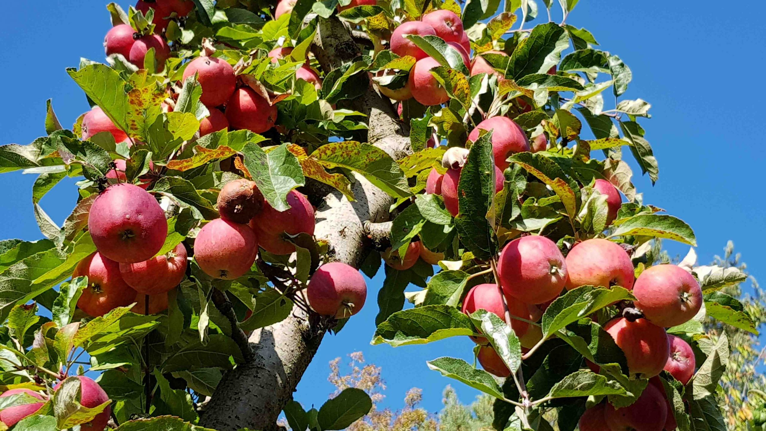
Operator: Between the tree trunk seen at x=347, y=244 and the green leaf seen at x=478, y=198, which is further from where the shot was taken?
Robot: The tree trunk.
Operator: Which is the far one, the twig seen at x=234, y=323 or the ripe red apple seen at x=127, y=224?
Robot: The twig.
Operator: checking depth order, the point at x=264, y=107 or the leaf with brown spot seen at x=201, y=158 nearer the camera?
Robot: The leaf with brown spot seen at x=201, y=158.
Operator: The point at x=14, y=302 nearer to the lens than the point at x=133, y=39? (Y/N)
Robot: Y.
Operator: How far back from the lens is the point at x=518, y=255 (cm)?
Robot: Around 88.9 centimeters.
Operator: How much is the distance from the point at x=14, y=302 to the green leaf seen at x=478, y=198 (cm)?
Robot: Around 43.1 centimeters.
